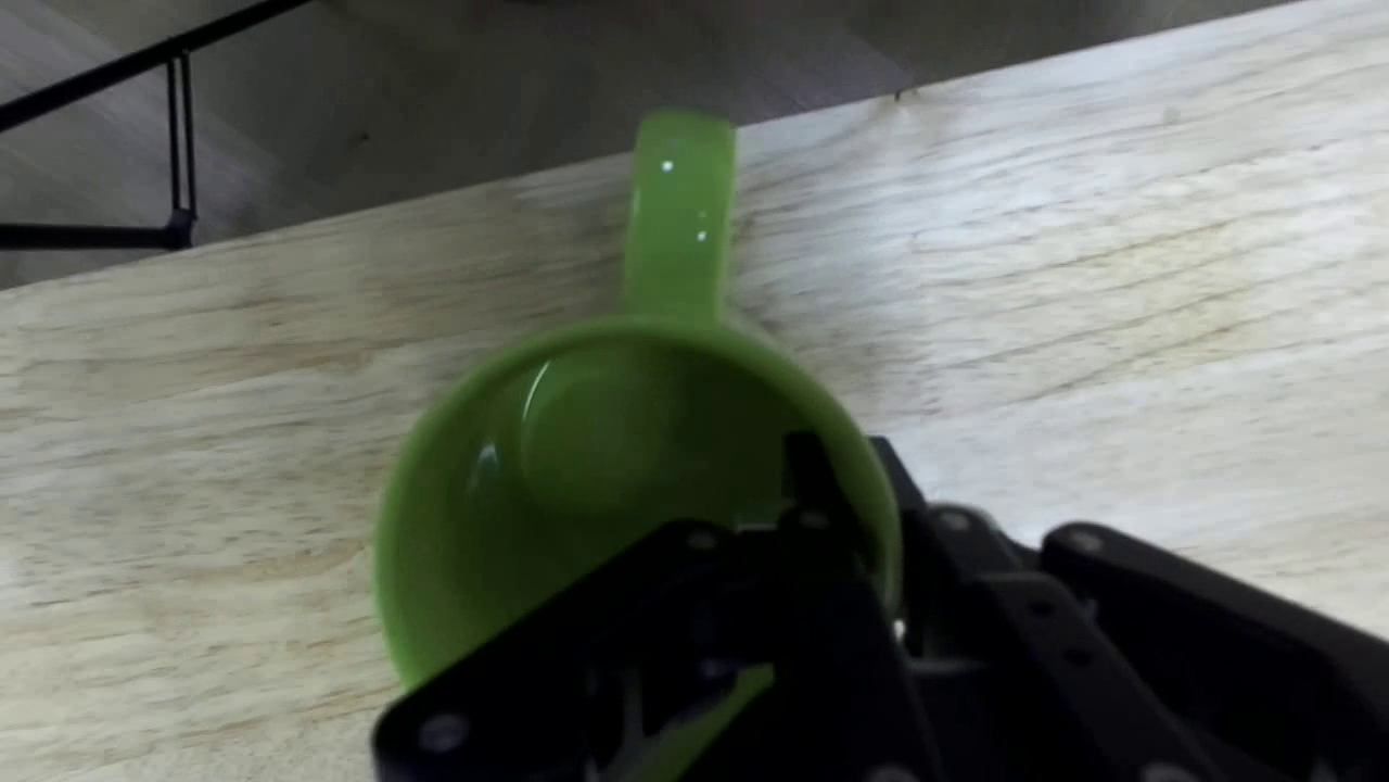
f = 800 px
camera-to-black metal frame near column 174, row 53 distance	69.3 cm
